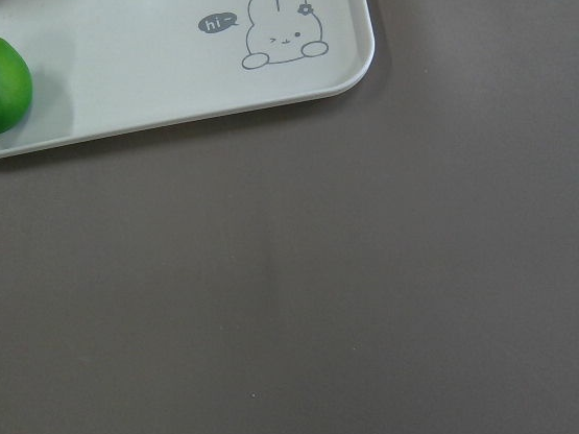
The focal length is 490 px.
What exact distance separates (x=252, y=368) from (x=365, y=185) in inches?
5.06

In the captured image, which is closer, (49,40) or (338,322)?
(338,322)

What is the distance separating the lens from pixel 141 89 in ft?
1.114

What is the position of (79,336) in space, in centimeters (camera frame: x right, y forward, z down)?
(-13.0, 30.0, 7.4)

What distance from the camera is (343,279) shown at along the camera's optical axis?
0.287m

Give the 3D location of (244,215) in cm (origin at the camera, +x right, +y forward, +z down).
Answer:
(-2.8, 30.6, -0.1)

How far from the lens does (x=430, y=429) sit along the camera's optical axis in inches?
10.24

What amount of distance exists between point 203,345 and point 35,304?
0.382 ft

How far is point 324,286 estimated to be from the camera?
0.288m

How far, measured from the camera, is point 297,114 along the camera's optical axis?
0.320m

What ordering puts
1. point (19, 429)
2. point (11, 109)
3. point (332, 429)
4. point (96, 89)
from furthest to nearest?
1. point (96, 89)
2. point (11, 109)
3. point (19, 429)
4. point (332, 429)

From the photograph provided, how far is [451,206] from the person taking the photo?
0.290 m

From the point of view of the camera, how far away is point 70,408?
0.948 feet

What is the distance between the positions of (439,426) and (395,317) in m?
0.060

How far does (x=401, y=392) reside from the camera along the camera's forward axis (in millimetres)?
267

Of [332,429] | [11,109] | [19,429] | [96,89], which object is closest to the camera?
[332,429]

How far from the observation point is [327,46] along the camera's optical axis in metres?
0.328

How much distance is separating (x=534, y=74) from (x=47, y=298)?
1.114 feet

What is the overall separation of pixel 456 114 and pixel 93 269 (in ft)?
0.823

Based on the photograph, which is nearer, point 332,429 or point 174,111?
point 332,429

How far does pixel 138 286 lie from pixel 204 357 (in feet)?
0.204

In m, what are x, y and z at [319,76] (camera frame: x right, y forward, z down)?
(0.020, 0.323, -0.094)

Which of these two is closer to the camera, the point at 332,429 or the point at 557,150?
the point at 332,429
